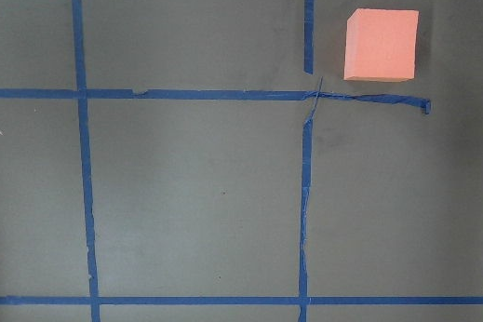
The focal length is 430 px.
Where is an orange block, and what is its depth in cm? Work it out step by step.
Location: (382, 35)
Endpoints: (379, 80), (383, 10)
Size in pixels = sqrt((383 - 379)**2 + (80 - 10)**2) = 70 px
True size ~ 6.4 cm
Distance from the camera = focal length * true size / size in pixels = 430 * 6.4 / 70 = 39.3 cm
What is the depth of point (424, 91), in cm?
46.9
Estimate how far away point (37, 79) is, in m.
0.456
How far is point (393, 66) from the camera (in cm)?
40.5
